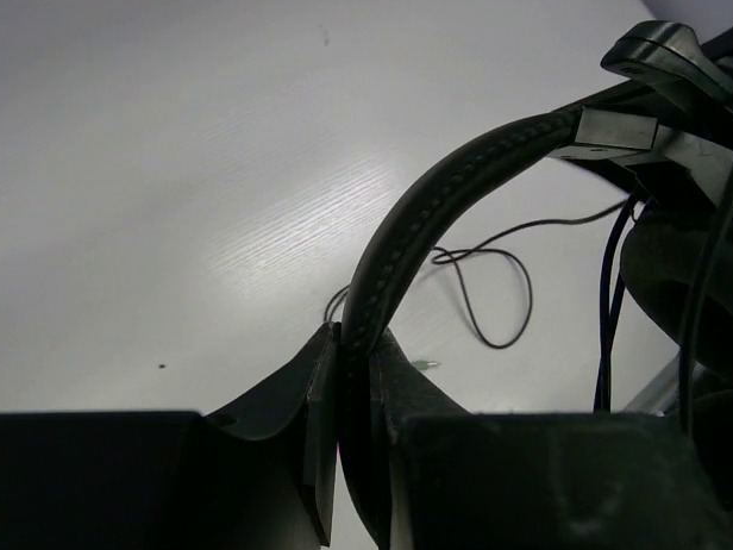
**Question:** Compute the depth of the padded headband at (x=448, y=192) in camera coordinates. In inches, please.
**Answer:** 4.7 inches

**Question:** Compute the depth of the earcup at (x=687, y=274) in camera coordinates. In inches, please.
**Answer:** 5.4 inches

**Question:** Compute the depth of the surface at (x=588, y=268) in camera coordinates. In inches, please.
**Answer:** 20.3 inches

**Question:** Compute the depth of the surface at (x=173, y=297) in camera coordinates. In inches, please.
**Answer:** 15.9 inches

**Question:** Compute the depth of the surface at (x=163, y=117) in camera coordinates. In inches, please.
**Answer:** 17.4 inches

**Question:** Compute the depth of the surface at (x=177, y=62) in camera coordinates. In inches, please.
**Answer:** 18.1 inches

